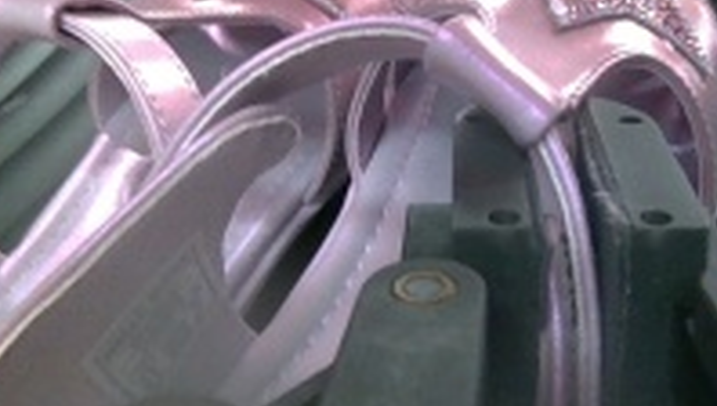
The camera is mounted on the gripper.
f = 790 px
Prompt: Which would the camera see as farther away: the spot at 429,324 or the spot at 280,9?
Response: the spot at 280,9

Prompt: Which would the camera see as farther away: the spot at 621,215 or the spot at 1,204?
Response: the spot at 1,204

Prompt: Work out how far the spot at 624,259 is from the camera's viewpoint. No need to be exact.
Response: 8 cm

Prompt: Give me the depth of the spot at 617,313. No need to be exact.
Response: 8 cm

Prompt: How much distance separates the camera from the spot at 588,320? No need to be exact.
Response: 8 cm

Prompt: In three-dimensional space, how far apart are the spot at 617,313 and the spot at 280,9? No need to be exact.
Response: 11 cm

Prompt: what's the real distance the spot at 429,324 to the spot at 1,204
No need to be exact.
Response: 17 cm

